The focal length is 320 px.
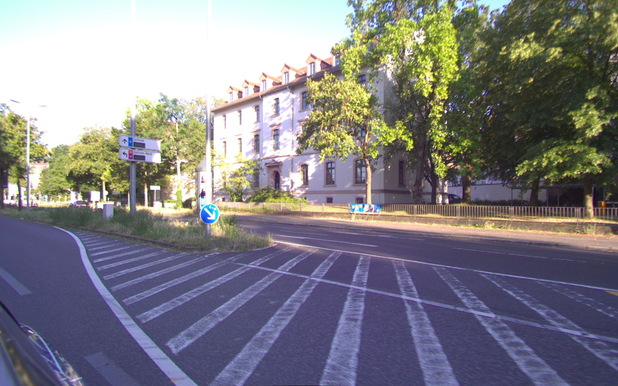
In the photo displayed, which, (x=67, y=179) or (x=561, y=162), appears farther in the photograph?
(x=67, y=179)

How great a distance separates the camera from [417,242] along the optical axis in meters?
12.1

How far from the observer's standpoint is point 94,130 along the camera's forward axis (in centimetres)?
5779

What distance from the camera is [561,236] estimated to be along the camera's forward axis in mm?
13163

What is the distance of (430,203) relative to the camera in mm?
30483

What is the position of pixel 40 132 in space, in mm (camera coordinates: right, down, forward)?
(-25022, -5445, 30424)

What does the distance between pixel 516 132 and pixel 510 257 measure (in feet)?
39.4

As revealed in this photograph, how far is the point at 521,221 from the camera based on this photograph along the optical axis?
15.6 metres

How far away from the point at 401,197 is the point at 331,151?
40.9 feet

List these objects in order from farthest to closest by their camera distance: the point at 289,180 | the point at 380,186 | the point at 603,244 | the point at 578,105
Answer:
the point at 289,180 → the point at 380,186 → the point at 578,105 → the point at 603,244

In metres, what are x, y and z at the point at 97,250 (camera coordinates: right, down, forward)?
(-5.79, 1.59, 8.99)

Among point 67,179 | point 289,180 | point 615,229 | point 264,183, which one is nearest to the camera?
point 615,229

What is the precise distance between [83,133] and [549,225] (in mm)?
68051

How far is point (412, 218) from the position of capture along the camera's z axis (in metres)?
19.7

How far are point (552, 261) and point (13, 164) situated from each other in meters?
38.3

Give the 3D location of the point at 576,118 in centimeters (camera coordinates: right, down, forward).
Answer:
(1157, -302, 1362)

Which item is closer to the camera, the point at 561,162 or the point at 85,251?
the point at 85,251

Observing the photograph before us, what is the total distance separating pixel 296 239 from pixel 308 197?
855 inches

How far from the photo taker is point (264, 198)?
30.8 m

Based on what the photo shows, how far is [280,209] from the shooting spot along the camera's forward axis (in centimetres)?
2869

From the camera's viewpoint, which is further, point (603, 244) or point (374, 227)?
point (374, 227)

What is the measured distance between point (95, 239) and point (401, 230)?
1329 centimetres

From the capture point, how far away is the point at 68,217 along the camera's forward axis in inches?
636
